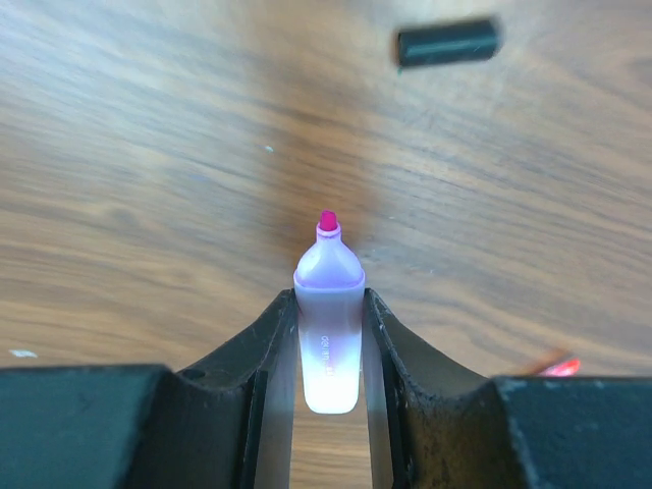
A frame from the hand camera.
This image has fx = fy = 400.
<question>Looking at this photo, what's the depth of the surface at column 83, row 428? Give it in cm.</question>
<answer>3.2</answer>
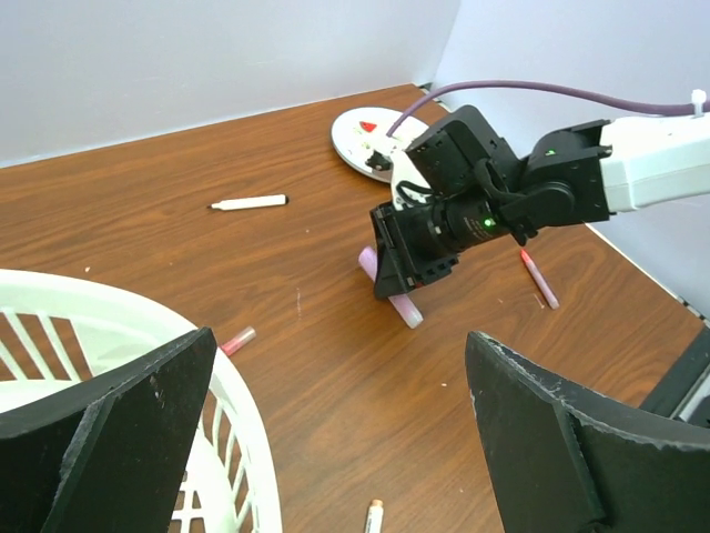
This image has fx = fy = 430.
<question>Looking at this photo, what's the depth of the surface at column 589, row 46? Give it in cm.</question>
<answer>70.2</answer>
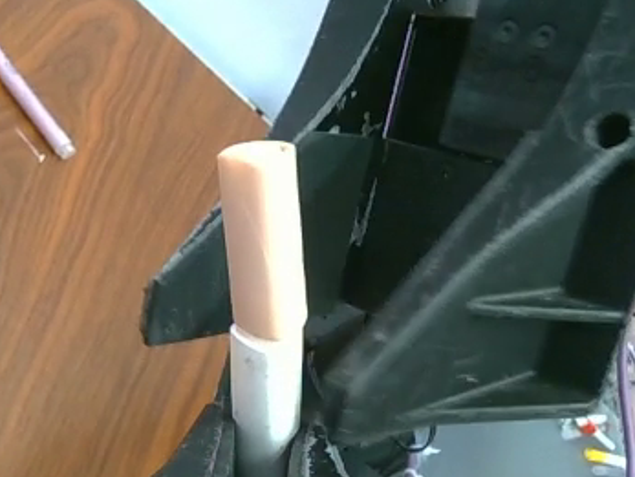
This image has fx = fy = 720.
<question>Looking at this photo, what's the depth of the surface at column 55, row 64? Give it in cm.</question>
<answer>49.5</answer>
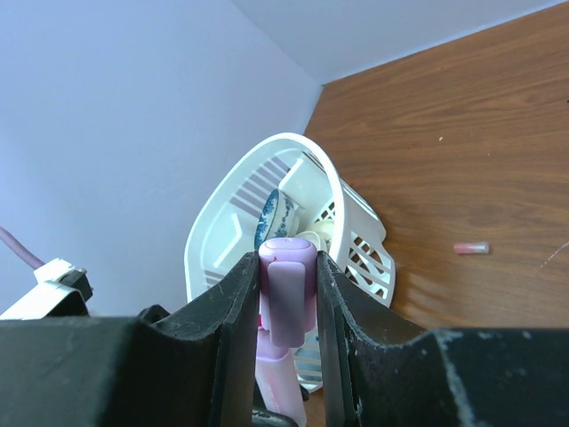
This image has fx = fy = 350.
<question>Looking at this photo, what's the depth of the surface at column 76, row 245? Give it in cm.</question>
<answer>63.6</answer>
